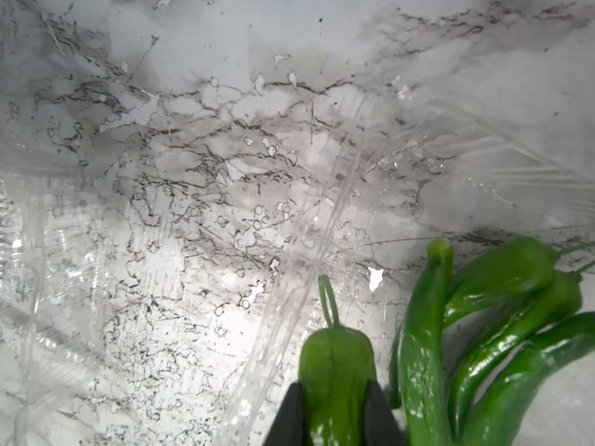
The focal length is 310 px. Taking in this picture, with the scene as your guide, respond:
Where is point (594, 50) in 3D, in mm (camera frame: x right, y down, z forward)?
(127, -69, 118)

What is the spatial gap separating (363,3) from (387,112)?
0.159 ft

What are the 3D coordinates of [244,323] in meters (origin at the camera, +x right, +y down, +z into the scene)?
(-0.032, 0.058, 0.197)

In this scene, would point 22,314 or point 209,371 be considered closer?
point 209,371

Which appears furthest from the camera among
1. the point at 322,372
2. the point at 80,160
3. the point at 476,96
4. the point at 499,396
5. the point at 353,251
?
the point at 80,160

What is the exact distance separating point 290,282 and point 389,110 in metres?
0.104

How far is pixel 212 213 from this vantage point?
7.59 inches

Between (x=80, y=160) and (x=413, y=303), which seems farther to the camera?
(x=80, y=160)

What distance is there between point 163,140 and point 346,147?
111mm

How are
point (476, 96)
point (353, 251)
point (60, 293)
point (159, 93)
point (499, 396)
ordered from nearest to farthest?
point (499, 396) → point (476, 96) → point (353, 251) → point (159, 93) → point (60, 293)

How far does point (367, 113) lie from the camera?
15.4 centimetres

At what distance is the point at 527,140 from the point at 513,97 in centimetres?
1.9

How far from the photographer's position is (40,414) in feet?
0.893

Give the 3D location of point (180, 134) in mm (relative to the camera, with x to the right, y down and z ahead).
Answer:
(-67, -48, 192)

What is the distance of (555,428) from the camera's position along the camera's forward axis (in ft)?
0.474

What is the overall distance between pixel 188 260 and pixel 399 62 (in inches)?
6.33

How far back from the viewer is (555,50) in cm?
12.3

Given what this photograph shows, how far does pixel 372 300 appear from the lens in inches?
6.59

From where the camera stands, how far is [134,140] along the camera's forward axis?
203 millimetres

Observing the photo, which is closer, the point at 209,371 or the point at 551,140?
the point at 551,140

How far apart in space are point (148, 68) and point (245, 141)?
0.234 feet

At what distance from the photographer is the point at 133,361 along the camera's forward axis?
9.14 inches

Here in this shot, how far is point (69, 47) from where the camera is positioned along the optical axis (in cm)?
20.8
